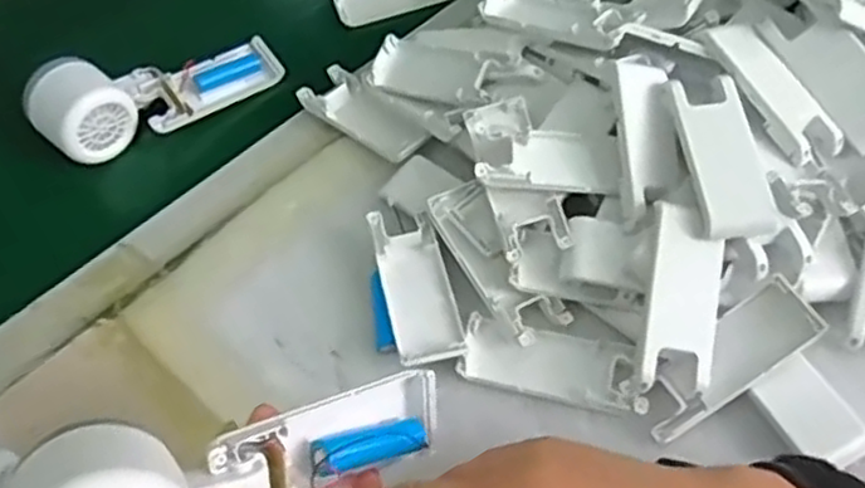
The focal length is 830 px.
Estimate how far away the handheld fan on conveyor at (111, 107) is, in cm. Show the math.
Edge pixels: (23, 105), (283, 77)
True size ≈ 18.9 cm
Size in the image = √((283 - 23)² + (105 - 77)²) = 262 px
Distance = focal length × true size / size in the image = 830 × 18.9 / 262 = 59.9 cm
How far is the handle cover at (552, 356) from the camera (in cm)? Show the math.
Edge pixels: (455, 368), (628, 406)
True size ≈ 10.1 cm
Size in the image = √((628 - 455)² + (406 - 368)²) = 177 px
Distance = focal length × true size / size in the image = 830 × 10.1 / 177 = 47.4 cm
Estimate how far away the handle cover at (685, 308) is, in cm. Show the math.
Edge pixels: (668, 202), (646, 389)
True size ≈ 10.3 cm
Size in the image = √((668 - 646)² + (389 - 202)²) = 188 px
Distance = focal length × true size / size in the image = 830 × 10.3 / 188 = 45.5 cm
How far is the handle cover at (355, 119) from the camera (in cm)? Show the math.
Edge pixels: (303, 86), (410, 155)
True size ≈ 8.7 cm
Size in the image = √((410 - 303)² + (155 - 86)²) = 127 px
Distance = focal length × true size / size in the image = 830 × 8.7 / 127 = 56.9 cm
